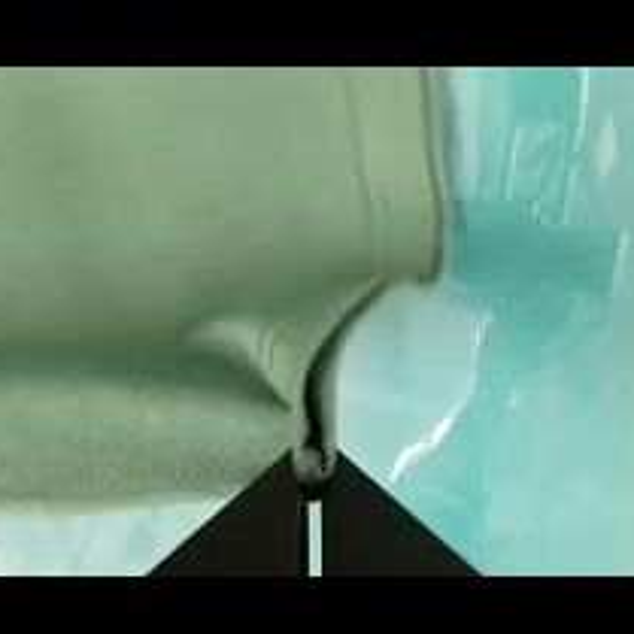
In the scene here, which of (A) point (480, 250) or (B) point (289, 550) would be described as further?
(A) point (480, 250)

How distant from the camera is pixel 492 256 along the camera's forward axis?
10.48 inches

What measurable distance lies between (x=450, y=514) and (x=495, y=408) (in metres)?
0.06

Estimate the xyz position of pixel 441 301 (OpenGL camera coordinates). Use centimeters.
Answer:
(4.9, 0.6, -27.7)

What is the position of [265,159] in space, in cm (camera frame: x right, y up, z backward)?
(-2.0, 5.9, -26.5)

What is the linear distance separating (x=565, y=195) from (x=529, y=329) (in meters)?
0.05

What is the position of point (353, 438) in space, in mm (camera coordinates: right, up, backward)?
(16, -53, -305)

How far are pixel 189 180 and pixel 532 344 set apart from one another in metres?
0.14

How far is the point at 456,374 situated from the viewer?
0.28 m

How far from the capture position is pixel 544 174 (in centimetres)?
25.3

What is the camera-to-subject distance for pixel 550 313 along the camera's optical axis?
267 millimetres

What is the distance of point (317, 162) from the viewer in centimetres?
26.5

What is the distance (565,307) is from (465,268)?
0.04 meters

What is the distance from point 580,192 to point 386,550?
183 millimetres

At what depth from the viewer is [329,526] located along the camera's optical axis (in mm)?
134

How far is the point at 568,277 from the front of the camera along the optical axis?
0.858 feet

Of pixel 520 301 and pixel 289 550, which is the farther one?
pixel 520 301

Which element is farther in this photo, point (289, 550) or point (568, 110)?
point (568, 110)

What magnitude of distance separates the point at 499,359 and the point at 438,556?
17.8 centimetres

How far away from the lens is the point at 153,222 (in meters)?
0.27

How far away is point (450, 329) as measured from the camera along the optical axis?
0.28 m
